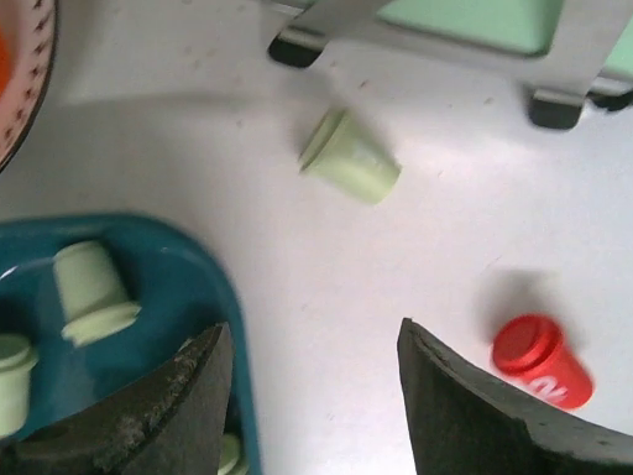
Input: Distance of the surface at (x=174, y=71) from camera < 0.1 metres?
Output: No
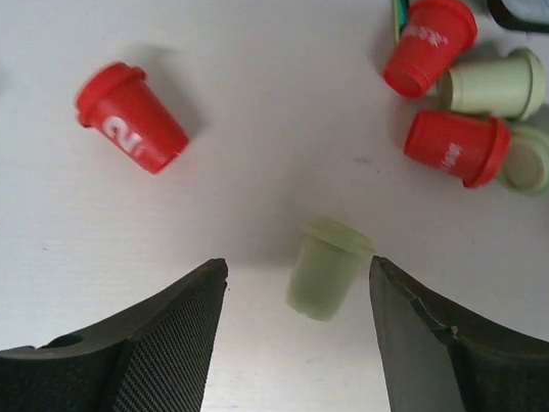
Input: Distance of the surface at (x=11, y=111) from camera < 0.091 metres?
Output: No
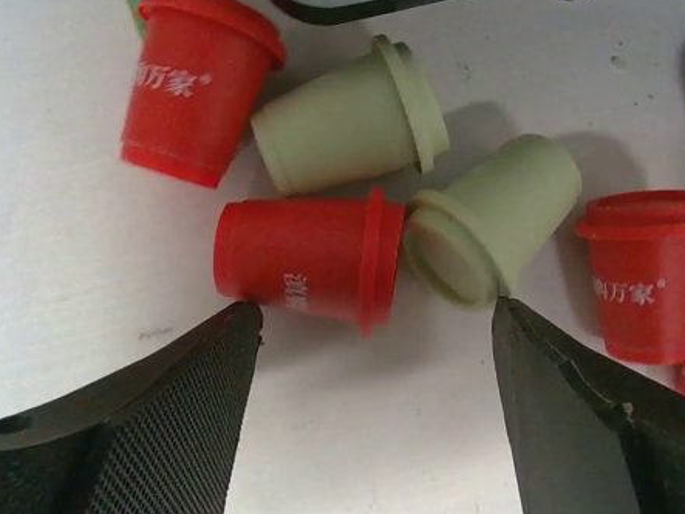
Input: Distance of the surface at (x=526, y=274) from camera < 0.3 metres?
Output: Yes
